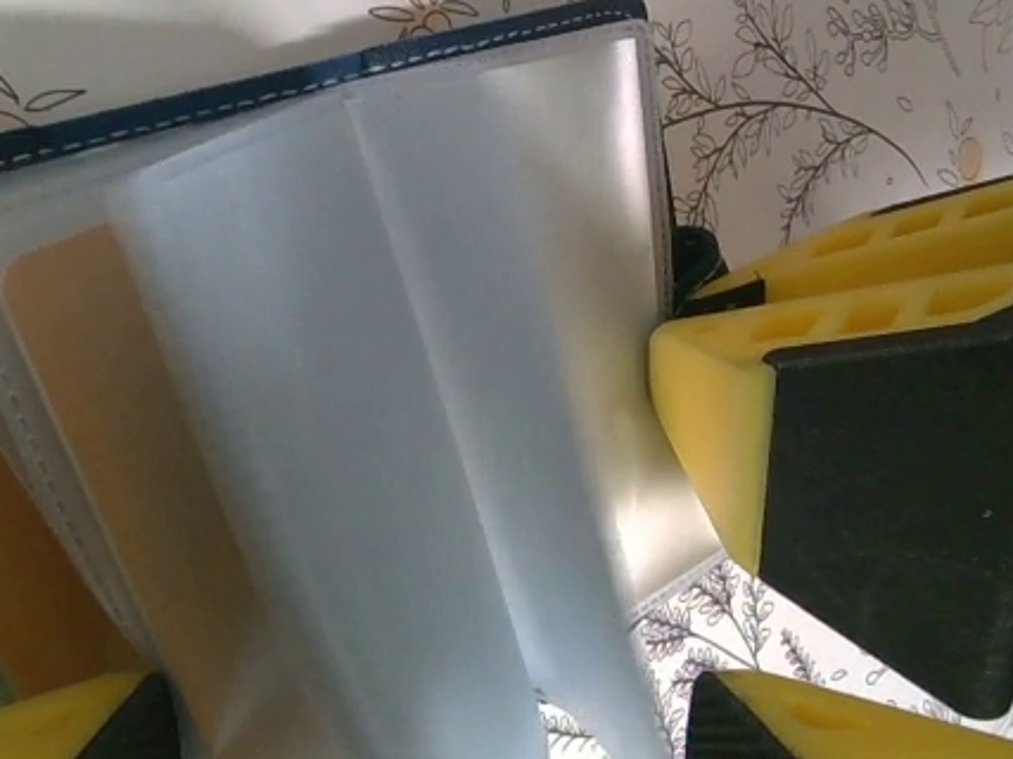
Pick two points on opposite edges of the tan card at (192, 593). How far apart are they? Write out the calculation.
Actual span ≈ 1.1 cm
Edge pixels: (145, 614), (247, 569)
Apparent span = √((247 - 145)² + (614 - 569)²) = 111 px
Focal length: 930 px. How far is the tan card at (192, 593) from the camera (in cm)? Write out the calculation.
Depth = focal length · actual span / apparent span = 930 · 1.1 / 111 = 9.2 cm
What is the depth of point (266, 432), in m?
0.098
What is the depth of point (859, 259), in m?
0.147
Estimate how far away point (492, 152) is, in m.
0.132
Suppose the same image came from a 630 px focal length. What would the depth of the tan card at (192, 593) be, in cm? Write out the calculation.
Depth = focal length · actual span / apparent span = 630 · 1.1 / 111 = 6.2 cm
